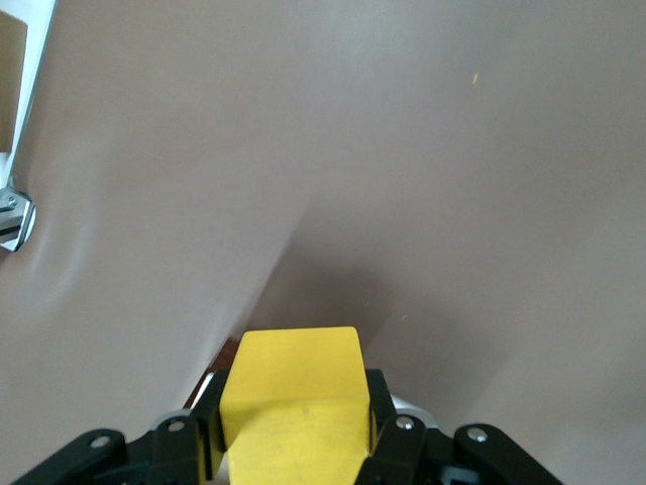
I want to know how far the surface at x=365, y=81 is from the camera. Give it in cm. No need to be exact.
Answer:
~46 cm.
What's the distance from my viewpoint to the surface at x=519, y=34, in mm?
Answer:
~443 mm.
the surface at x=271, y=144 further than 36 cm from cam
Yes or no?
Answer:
Yes.
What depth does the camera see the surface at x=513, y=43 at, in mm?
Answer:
~445 mm.
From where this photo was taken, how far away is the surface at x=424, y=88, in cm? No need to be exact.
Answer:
~46 cm.
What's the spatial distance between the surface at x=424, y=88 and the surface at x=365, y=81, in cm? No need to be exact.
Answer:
~7 cm.
